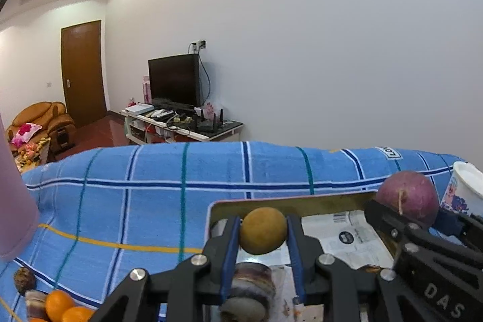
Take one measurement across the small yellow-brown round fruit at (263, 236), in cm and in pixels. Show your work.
Real size ~ 2.6 cm
Endpoints: (263, 207), (263, 254)
Apparent size = 254 - 207 = 47 px
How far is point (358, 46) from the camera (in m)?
0.895
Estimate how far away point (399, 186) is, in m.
0.113
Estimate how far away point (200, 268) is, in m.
0.070
